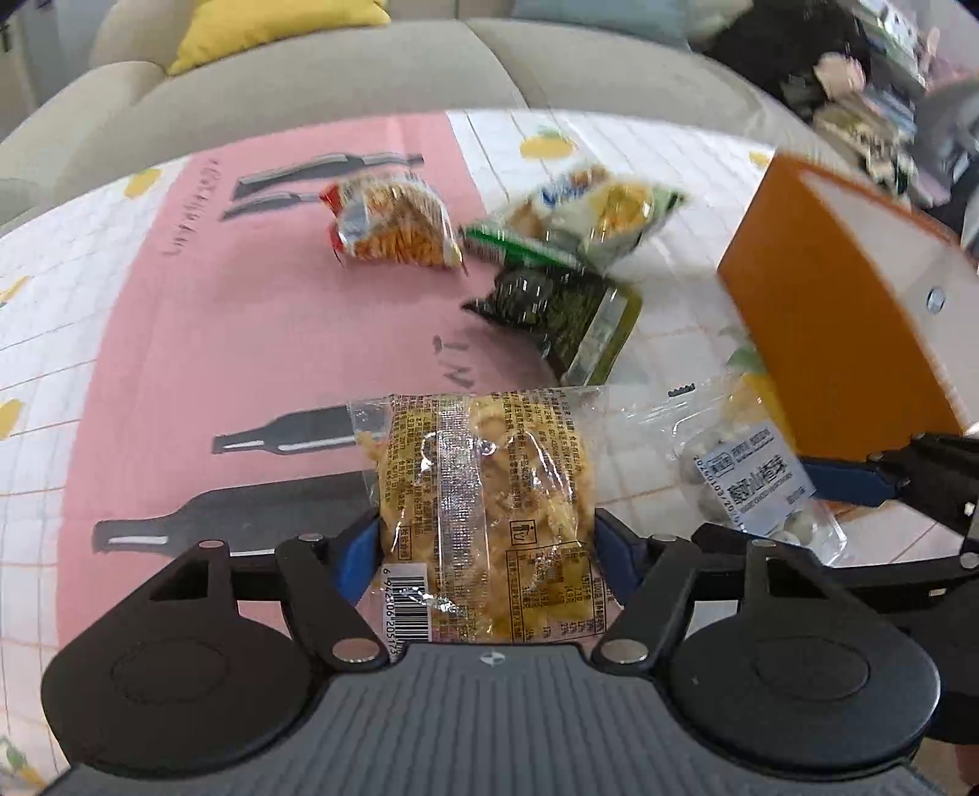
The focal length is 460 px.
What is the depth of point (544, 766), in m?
0.039
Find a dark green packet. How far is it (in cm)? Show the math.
Position in the image: (582, 316)
Opposite edges: (509, 268), (618, 353)
Span in the image = sqrt((618 - 509)^2 + (353 - 268)^2) = 138 px
Actual span ≈ 7.9 cm
Distance from the camera = focal length * actual span / span in the image = 460 * 7.9 / 138 = 26.3 cm
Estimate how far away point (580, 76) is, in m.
0.548
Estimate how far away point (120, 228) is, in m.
0.301
